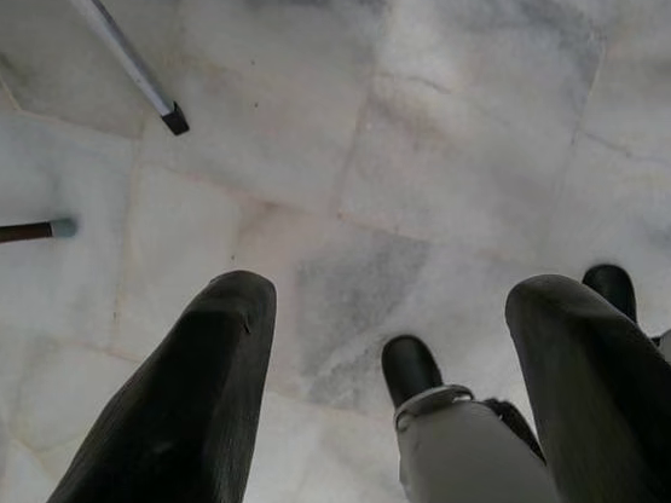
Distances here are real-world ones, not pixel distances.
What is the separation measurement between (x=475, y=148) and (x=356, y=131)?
0.161 meters

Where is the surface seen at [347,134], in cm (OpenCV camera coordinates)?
(1.7, -15.6, 66.2)

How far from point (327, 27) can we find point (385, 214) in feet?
0.858

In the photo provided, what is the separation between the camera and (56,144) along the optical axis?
69.2 cm

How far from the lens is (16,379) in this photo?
0.707 m

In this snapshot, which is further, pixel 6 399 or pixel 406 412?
pixel 6 399

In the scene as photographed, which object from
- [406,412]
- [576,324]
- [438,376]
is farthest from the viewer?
[438,376]

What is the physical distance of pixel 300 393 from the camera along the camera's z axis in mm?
667

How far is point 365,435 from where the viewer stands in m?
0.661

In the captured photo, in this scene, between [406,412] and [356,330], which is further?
[356,330]

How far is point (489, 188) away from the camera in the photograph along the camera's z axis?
0.648 metres

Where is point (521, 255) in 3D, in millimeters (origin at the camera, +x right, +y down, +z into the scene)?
(248, 6, 644)

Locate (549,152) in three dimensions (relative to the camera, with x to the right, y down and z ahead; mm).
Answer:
(284, -131, 642)

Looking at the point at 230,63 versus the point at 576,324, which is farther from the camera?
the point at 230,63

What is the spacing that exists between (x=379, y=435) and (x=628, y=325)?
0.634 metres

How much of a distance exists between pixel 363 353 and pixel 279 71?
1.292 feet

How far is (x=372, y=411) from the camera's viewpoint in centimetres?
66.0

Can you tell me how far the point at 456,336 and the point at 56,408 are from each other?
1.857 ft

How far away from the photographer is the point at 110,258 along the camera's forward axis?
689 mm

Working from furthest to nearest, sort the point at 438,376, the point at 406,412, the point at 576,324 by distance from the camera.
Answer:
the point at 438,376
the point at 406,412
the point at 576,324

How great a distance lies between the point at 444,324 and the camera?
0.652m

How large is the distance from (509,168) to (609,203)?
0.141 m

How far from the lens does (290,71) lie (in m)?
0.667
